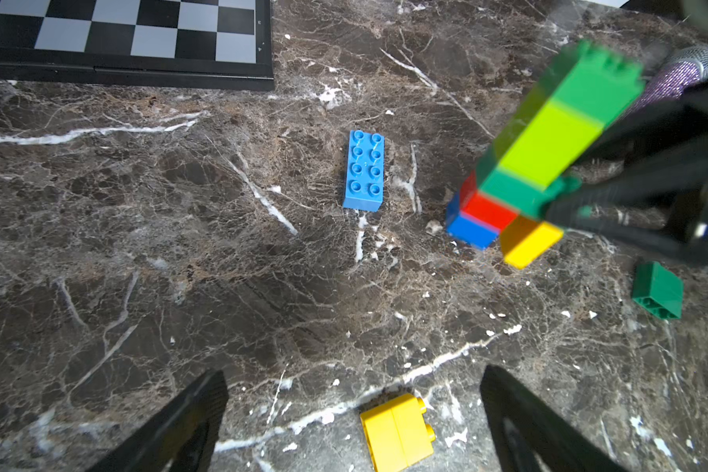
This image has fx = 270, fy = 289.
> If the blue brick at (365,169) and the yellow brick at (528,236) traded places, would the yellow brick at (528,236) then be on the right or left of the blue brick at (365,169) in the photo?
Left
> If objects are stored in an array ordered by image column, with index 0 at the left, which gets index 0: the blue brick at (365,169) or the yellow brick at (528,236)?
The blue brick
